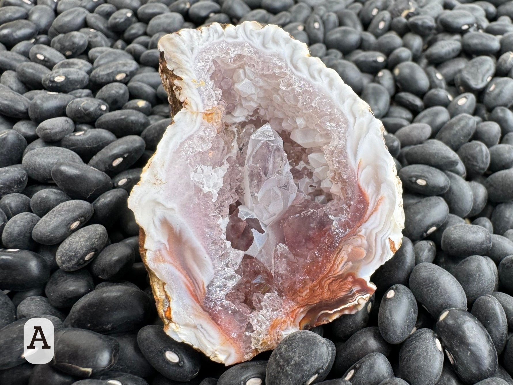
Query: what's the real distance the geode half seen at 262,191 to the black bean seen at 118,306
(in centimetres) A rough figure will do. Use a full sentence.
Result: Measured in 3D, the distance from the geode half seen at 262,191 to the black bean seen at 118,306 is 3 centimetres.
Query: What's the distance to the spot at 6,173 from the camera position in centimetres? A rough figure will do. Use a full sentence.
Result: As far as I can tell, the spot at 6,173 is 11 centimetres from the camera.
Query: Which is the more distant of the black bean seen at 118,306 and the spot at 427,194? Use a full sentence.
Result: Seen from the camera, of the black bean seen at 118,306 and the spot at 427,194 the further one is the spot at 427,194.
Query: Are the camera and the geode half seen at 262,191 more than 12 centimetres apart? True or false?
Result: false
